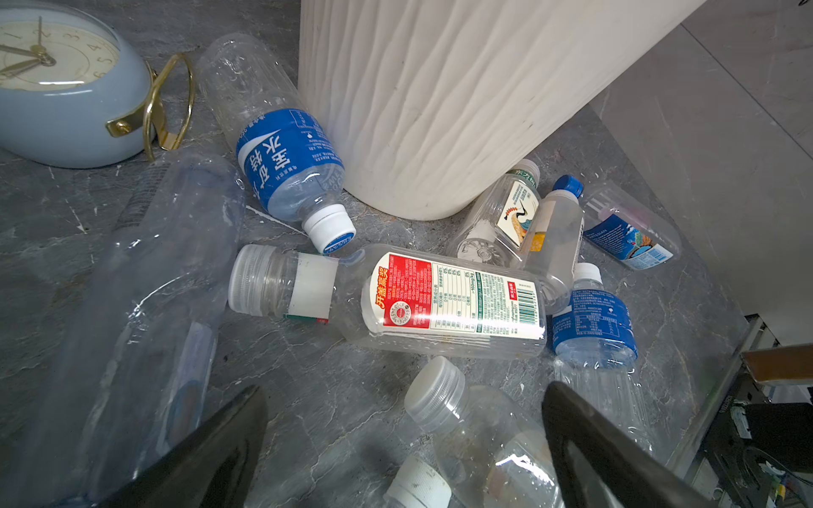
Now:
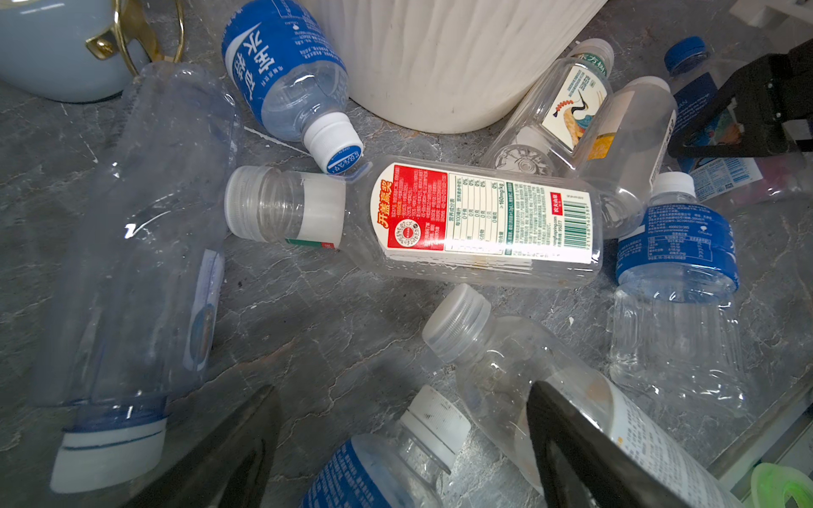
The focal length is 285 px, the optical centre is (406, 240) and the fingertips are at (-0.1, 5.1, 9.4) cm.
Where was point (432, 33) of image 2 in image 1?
[420, 154]
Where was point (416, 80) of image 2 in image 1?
[401, 181]
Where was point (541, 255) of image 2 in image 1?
[503, 332]
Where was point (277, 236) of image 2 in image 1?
[275, 311]
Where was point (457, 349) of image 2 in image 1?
[439, 418]
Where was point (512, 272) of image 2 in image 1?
[481, 346]
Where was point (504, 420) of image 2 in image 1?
[480, 484]
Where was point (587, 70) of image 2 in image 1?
[525, 185]
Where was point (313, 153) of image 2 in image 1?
[312, 236]
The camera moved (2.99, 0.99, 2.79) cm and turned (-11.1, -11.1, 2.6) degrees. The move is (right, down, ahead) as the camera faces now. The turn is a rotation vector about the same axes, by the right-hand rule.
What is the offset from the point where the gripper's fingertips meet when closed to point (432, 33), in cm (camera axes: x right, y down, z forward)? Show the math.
Same point in image 1: (420, 154)
Lens distortion: small, but non-square pixels can throw off triangulation
Depth by eye ≈ 15.6 cm
Right of the camera ≈ 1.4 cm
Down from the camera ≈ -10.6 cm
Offset = (right, down, depth) − fingertips = (1.4, -10.6, 15.6) − (-0.1, 5.1, 9.4) = (1.5, -15.7, 6.2) cm
Between the fingers? no
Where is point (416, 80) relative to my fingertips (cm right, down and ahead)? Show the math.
Same point in image 1: (401, 181)
Lens distortion: small, but non-square pixels can throw off triangulation
Depth by eye ≈ 18.7 cm
Right of the camera ≈ 0.7 cm
Down from the camera ≈ -9.8 cm
Offset = (right, down, depth) − fingertips = (0.7, -9.8, 18.7) − (-0.1, 5.1, 9.4) = (0.8, -14.9, 9.3) cm
Between the fingers? no
